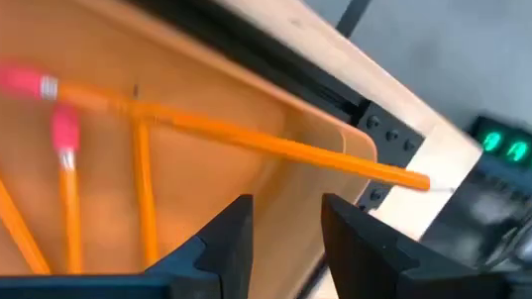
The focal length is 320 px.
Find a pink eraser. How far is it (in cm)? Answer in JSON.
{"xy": [64, 121], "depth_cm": 14.1}
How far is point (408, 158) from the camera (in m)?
0.219
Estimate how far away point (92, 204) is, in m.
0.169
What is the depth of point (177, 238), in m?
0.199
